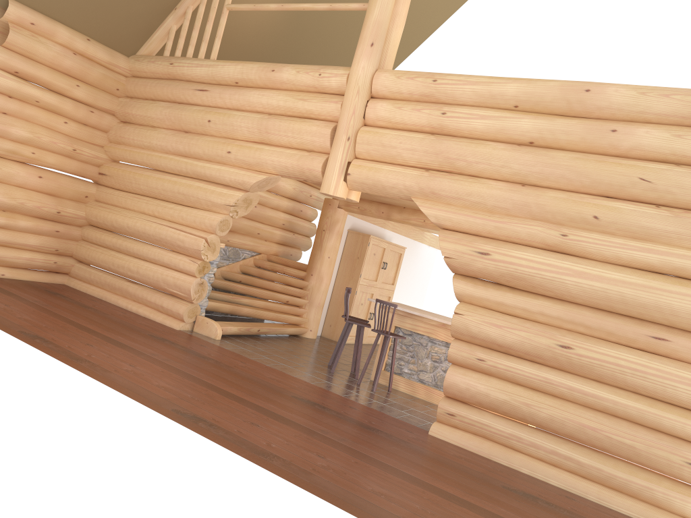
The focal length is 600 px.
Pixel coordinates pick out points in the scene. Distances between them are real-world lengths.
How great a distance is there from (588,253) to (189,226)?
6298 millimetres

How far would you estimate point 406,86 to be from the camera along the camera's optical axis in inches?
319

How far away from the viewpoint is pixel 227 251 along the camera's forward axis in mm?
12011

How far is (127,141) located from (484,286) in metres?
7.15

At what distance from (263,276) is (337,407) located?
5.51 meters

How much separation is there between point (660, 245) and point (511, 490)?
2985mm

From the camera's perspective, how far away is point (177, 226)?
32.6 ft

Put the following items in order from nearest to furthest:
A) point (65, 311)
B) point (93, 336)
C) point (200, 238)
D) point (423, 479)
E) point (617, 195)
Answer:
point (423, 479) → point (617, 195) → point (93, 336) → point (65, 311) → point (200, 238)

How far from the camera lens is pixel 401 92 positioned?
817 centimetres

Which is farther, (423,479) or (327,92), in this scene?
(327,92)

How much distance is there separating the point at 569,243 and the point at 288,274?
22.8 feet

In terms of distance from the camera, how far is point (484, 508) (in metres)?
5.16

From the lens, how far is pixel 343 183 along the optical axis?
8.39 m

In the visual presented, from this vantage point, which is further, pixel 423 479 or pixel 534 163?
pixel 534 163

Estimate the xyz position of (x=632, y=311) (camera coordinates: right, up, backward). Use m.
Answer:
(3.04, -0.55, -6.33)

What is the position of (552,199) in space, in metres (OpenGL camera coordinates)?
(2.38, 0.68, -6.88)

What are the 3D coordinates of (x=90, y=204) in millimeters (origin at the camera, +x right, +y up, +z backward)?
(-4761, 1025, -11155)

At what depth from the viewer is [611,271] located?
647cm

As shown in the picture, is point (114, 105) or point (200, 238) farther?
point (114, 105)

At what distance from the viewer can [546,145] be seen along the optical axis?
717 centimetres

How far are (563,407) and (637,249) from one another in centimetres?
189

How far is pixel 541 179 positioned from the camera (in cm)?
704

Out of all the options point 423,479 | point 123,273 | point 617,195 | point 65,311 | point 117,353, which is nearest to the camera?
point 423,479
